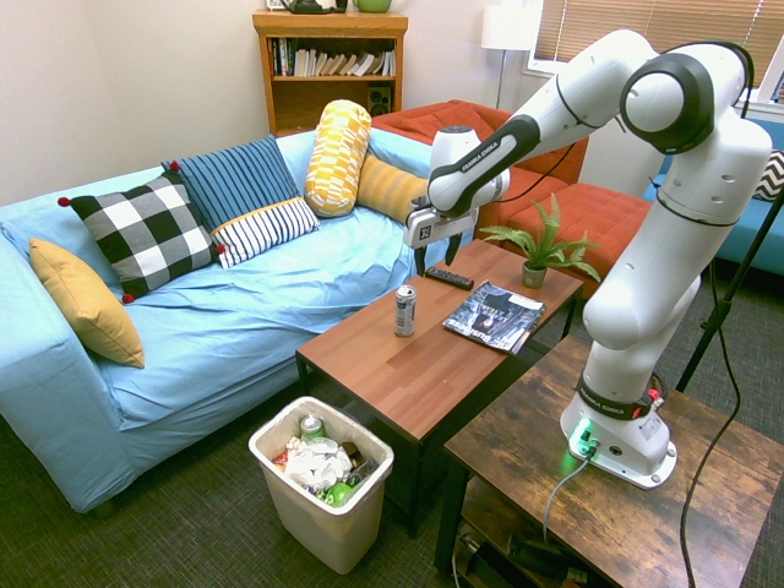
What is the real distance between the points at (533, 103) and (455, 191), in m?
0.197
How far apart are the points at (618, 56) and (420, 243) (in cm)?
53.4
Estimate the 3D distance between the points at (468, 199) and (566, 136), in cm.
19.6
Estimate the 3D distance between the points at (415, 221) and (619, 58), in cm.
49.2
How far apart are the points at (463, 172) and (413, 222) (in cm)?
21.3
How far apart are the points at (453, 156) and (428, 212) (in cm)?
14.1
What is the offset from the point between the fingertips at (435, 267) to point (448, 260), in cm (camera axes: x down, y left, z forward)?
-1.9, -3.4, 1.1
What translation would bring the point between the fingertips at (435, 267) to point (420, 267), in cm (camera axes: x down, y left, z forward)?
0.2, 3.9, -4.0
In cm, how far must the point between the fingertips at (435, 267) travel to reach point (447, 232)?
11.1
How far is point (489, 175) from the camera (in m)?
0.840
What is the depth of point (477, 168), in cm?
84.8
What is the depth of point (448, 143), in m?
0.970
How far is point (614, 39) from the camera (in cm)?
67.0
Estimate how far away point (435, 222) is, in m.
1.088
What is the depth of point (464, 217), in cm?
113.6
